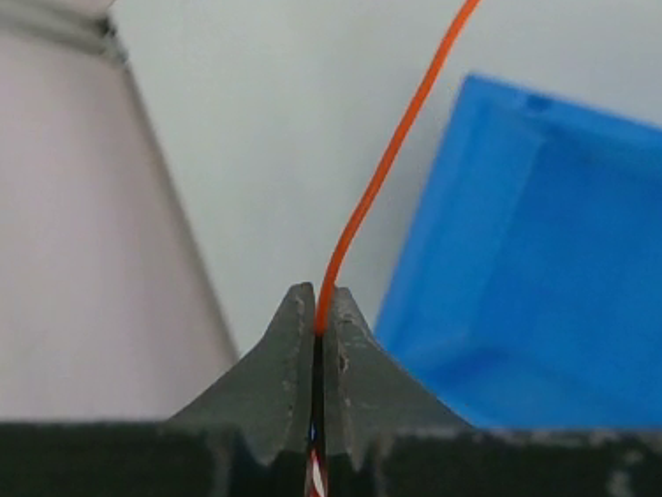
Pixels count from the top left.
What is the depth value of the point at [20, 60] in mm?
522
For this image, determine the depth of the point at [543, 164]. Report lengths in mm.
404
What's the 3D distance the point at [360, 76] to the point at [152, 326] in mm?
237
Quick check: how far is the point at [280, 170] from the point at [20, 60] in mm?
224
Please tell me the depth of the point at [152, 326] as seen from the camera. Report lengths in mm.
513
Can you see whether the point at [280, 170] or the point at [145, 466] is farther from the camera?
point at [280, 170]
